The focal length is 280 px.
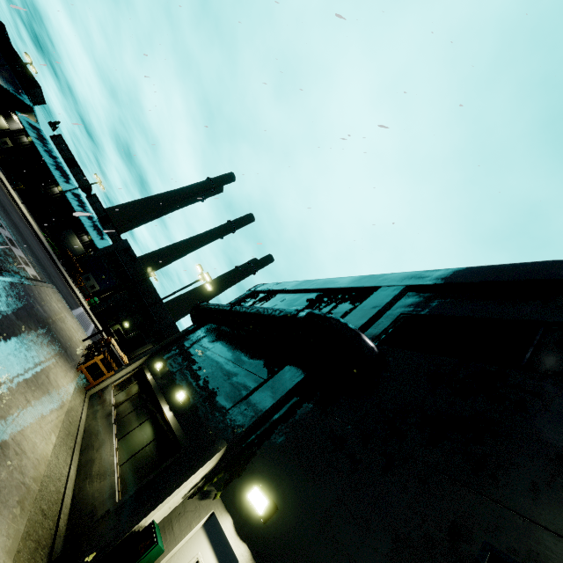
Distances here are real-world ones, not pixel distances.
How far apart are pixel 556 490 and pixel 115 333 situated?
46.6 metres

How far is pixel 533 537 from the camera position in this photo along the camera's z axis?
2.78 metres

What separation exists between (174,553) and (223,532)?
2.70 ft

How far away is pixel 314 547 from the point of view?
3521 millimetres

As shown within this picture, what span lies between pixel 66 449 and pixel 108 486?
274 centimetres

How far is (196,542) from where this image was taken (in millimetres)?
4336

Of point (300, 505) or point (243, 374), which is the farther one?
point (243, 374)

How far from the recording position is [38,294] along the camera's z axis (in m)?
15.4

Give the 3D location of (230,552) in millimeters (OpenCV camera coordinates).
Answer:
(-713, 3828, 3971)

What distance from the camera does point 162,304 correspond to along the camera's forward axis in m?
52.7

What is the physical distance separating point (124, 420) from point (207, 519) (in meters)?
6.56

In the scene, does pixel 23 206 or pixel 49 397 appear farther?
pixel 23 206

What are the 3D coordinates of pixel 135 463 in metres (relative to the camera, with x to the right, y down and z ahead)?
(-3.64, 4.54, 7.04)

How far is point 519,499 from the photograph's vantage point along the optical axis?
3096 millimetres

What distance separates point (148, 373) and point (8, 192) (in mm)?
35797

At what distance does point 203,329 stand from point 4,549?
11.7 meters

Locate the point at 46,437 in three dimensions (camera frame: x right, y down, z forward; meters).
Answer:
(-5.85, 3.88, 7.00)

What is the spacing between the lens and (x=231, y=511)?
4.48m

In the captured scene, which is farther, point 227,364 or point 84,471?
point 227,364

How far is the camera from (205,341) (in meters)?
13.4

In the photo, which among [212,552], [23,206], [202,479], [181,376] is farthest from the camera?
[23,206]

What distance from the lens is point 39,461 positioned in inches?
240

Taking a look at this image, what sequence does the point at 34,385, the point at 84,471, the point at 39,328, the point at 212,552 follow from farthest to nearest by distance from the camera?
1. the point at 39,328
2. the point at 34,385
3. the point at 84,471
4. the point at 212,552
